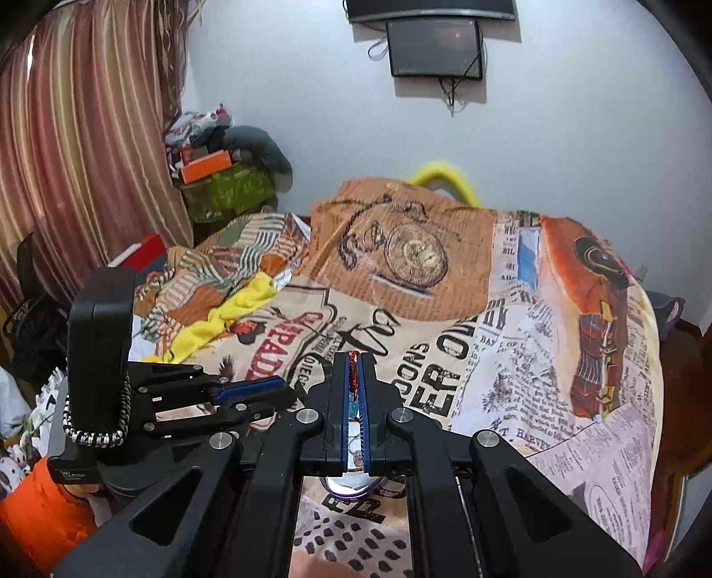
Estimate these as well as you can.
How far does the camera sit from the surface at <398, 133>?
approximately 44.4 in
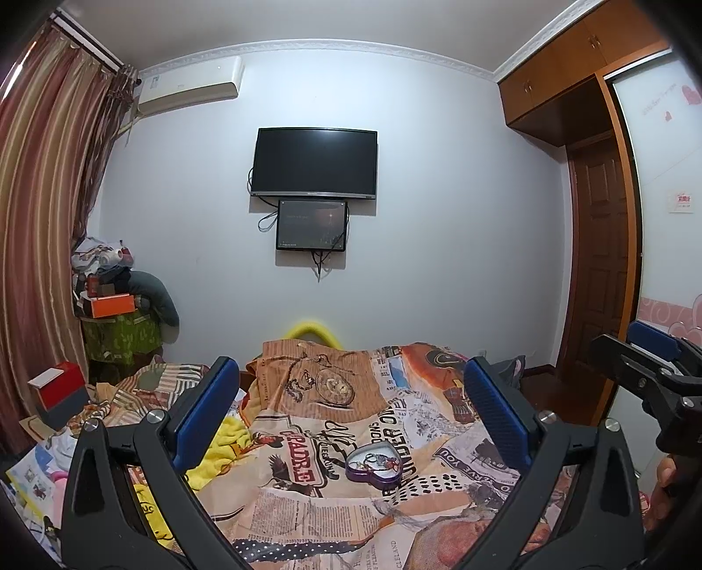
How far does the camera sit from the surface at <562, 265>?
approximately 70.4 in
